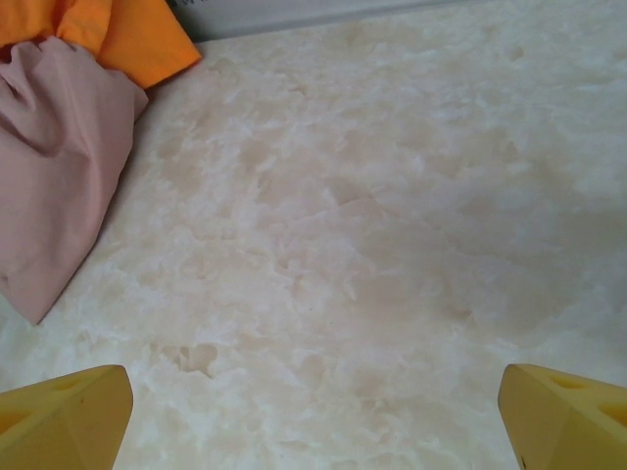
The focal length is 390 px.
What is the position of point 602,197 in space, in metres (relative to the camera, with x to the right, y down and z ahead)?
(0.208, -0.030, 0.275)

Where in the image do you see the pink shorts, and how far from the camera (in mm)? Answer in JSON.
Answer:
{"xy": [54, 165], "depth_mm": 419}

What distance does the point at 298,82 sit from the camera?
0.452 metres

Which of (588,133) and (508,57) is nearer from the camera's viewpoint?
(588,133)

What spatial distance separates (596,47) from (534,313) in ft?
0.822

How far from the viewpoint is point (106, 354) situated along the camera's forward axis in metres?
0.368

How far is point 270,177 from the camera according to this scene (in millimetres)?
398

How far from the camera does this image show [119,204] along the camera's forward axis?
46.9cm

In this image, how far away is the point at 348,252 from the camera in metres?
0.327

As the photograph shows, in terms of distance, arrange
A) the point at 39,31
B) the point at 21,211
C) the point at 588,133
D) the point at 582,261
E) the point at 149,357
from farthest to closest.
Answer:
the point at 39,31
the point at 21,211
the point at 149,357
the point at 588,133
the point at 582,261

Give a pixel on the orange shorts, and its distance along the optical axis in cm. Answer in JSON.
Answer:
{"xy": [119, 33], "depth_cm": 49.3}

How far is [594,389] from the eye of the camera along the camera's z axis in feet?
0.248

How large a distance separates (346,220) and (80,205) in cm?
31.0

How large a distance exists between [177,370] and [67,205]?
23.7 cm

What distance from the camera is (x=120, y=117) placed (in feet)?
1.553

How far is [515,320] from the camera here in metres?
0.258

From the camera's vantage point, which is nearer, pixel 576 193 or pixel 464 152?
pixel 576 193

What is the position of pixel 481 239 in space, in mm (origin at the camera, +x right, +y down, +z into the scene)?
(127, 0, 292)

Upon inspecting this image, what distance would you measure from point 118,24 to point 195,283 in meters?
0.370
